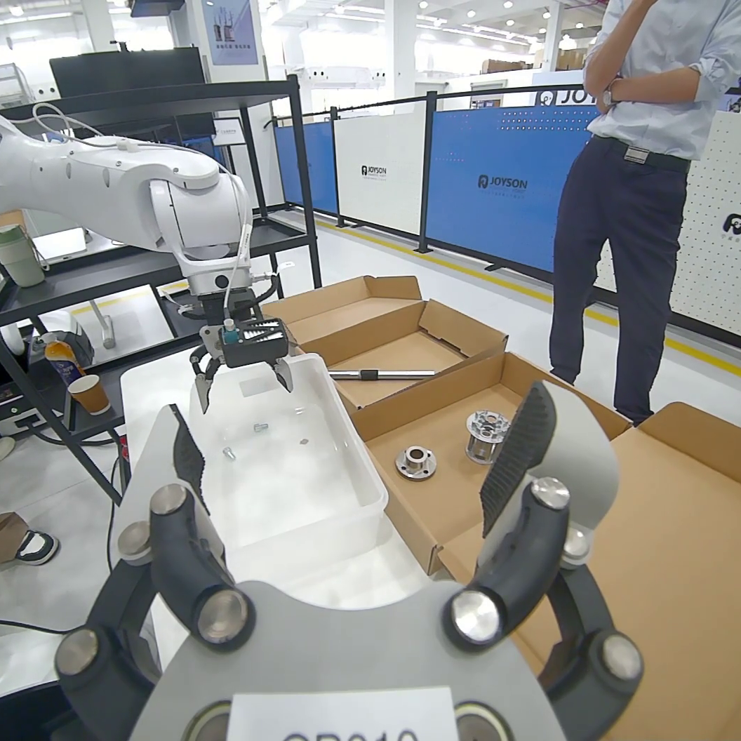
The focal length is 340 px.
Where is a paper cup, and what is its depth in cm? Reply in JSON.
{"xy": [85, 389], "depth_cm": 87.1}
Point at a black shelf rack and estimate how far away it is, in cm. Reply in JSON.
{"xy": [102, 274], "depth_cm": 79.6}
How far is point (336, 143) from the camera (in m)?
3.28
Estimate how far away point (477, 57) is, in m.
3.99
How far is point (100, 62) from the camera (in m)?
1.96
